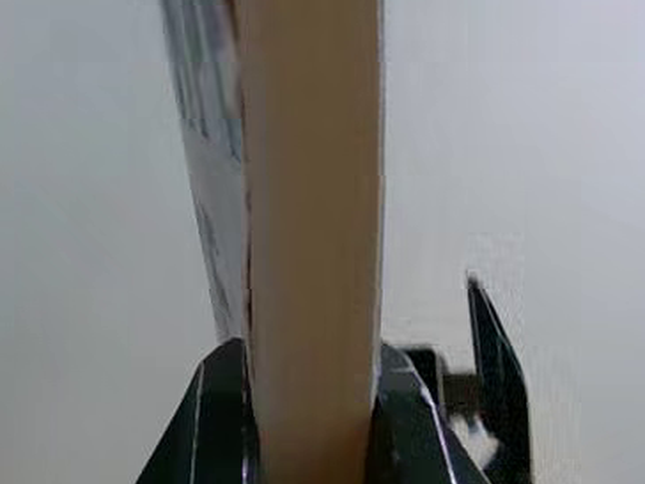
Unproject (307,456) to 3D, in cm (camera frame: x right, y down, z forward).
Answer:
(-0.2, 2.3, 7.7)

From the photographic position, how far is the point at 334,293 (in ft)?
0.235

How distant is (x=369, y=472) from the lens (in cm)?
7.8

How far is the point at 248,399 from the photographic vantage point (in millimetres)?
82

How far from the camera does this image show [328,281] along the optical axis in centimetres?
7.1

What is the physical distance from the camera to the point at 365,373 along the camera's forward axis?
0.076 m

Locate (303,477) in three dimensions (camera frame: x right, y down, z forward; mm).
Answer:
(-2, 25, 77)

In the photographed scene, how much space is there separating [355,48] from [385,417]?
3.9cm

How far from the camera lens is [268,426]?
77 mm

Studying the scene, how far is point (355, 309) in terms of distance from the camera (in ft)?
0.240

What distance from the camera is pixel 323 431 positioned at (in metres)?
0.076

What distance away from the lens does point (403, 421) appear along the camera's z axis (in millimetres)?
79

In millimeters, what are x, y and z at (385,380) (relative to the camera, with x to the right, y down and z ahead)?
(7, 16, 85)
